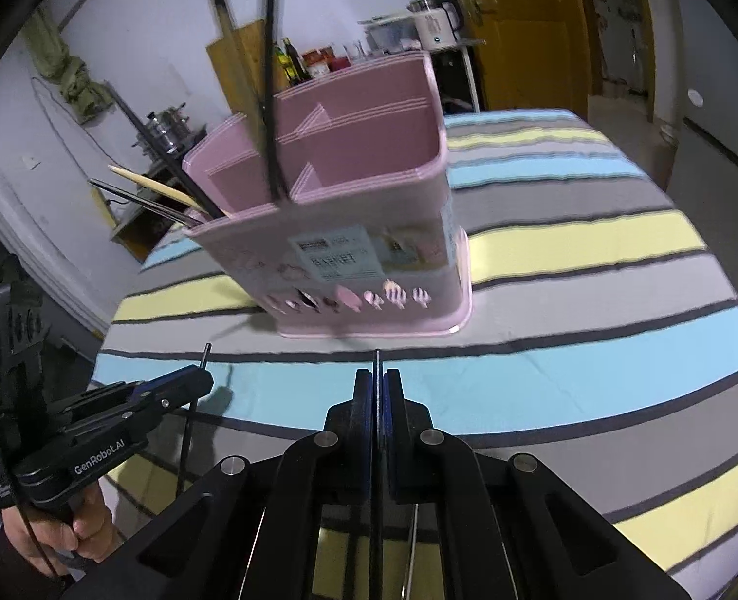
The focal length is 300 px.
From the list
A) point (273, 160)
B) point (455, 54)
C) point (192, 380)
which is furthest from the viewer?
point (455, 54)

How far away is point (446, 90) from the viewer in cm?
125.8

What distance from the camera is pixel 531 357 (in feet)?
0.48

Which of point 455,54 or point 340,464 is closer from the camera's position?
point 340,464

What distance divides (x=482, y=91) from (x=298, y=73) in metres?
0.88

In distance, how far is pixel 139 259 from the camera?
1.14m

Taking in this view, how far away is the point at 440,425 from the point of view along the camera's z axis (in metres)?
0.14

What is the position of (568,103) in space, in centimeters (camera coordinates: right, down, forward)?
(118.2, -118.6, 119.9)

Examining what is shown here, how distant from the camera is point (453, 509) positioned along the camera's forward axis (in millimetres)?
51

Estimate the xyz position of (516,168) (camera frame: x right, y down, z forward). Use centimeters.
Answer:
(14.3, -12.9, 24.7)

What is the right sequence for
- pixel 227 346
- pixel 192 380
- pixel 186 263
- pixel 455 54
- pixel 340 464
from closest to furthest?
1. pixel 340 464
2. pixel 192 380
3. pixel 227 346
4. pixel 186 263
5. pixel 455 54

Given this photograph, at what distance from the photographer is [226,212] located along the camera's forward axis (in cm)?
16.8

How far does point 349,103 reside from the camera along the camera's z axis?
15.4cm

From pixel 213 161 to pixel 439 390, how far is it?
0.20m

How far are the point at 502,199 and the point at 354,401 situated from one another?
213mm

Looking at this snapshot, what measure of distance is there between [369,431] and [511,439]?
0.09 meters

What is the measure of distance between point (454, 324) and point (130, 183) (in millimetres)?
1791

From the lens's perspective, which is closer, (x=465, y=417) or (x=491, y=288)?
(x=465, y=417)

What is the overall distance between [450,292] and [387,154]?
0.08 meters

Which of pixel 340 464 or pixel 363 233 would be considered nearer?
pixel 340 464

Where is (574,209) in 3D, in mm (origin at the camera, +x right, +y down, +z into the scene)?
(167, -74, 195)

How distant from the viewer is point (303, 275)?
0.16 meters

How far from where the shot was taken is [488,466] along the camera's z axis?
0.07 meters
